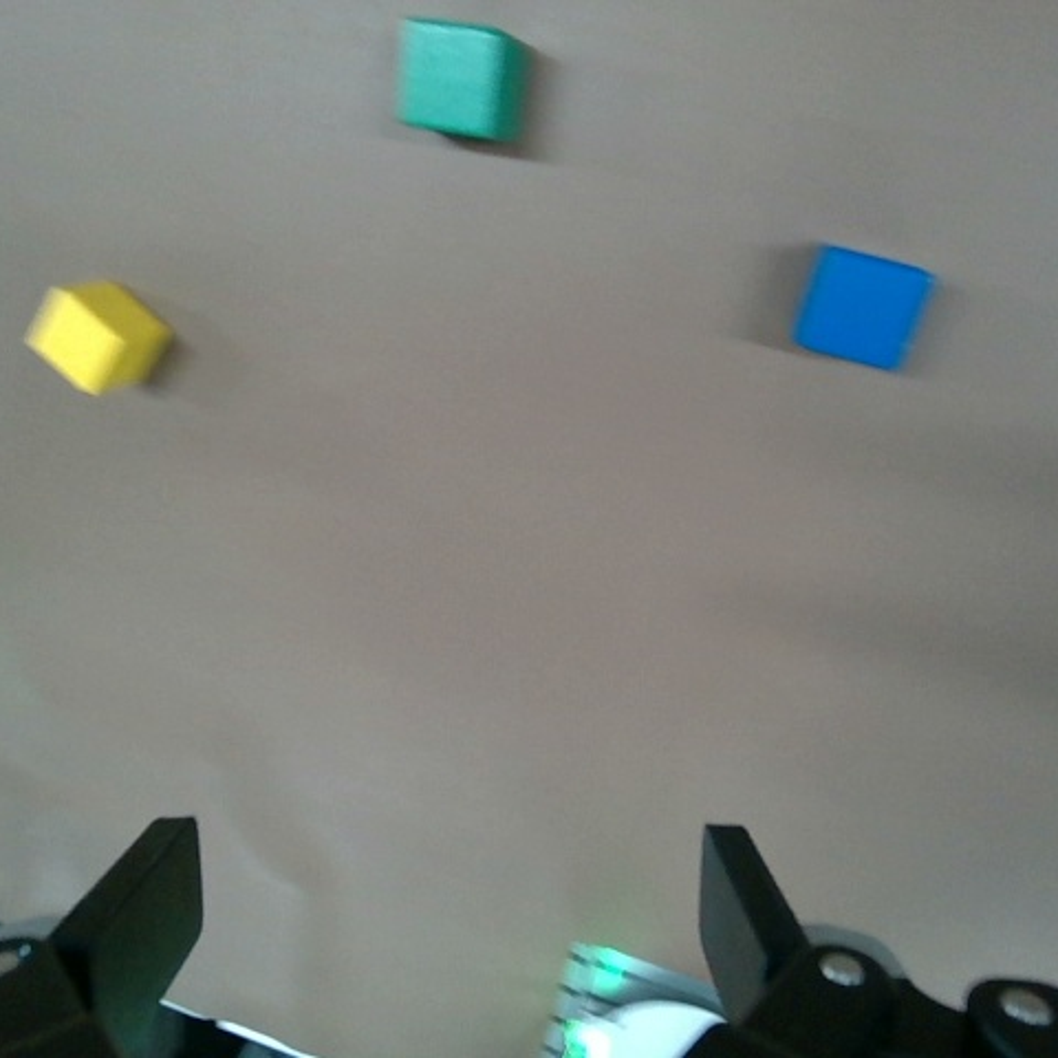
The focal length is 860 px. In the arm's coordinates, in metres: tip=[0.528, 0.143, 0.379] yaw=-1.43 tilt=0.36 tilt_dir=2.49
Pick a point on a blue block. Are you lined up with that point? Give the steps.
Blue block: pixel (860, 309)
Spot straight below the gripper: (657, 411)
Error right in the image ≈ 0.100 m
Error up in the image ≈ 0.067 m
Image right, in the arm's axes = (cos(yaw), sin(yaw)) = (cos(-1.43), sin(-1.43)) = (0.140, -0.990)
Image up, in the arm's axes = (-sin(yaw), cos(yaw)) = (0.990, 0.140)
Move = error right × image right + error up × image up = 0.100 × (0.140, -0.990) + 0.067 × (0.990, 0.140) = (0.080, -0.090) m
Goal = tip + move = (0.528, 0.143) + (0.080, -0.090) = (0.608, 0.053) m
Distance to move = √(0.080² + (-0.090)²) = 0.120 m
Lined up (within 0.02 m)? 0.120 ≥ 0.02, so no
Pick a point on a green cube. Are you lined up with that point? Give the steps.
Green cube: pixel (463, 71)
Spot straight below the gripper: (657, 411)
Error right in the image ≈ -0.098 m
Error up in the image ≈ 0.178 m
Image right, in the arm's axes = (cos(yaw), sin(yaw)) = (cos(-1.43), sin(-1.43)) = (0.140, -0.990)
Image up, in the arm's axes = (-sin(yaw), cos(yaw)) = (0.990, 0.140)
Move = error right × image right + error up × image up = -0.098 × (0.140, -0.990) + 0.178 × (0.990, 0.140) = (0.162, 0.122) m
Goal = tip + move = (0.528, 0.143) + (0.162, 0.122) = (0.690, 0.265) m
Distance to move = √(0.162² + 0.122²) = 0.203 m
Lined up (within 0.02 m)? 0.203 ≥ 0.02, so no
